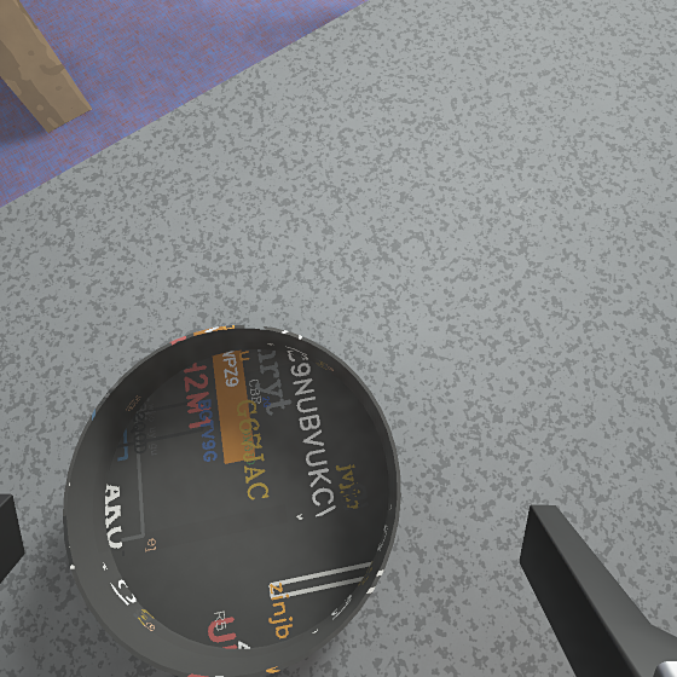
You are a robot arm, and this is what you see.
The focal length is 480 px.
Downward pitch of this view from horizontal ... 72°
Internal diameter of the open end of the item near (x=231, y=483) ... 0.094 meters
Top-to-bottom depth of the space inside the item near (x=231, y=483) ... 0.020 meters
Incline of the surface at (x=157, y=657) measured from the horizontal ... 87°
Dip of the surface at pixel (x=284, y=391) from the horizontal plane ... 0°
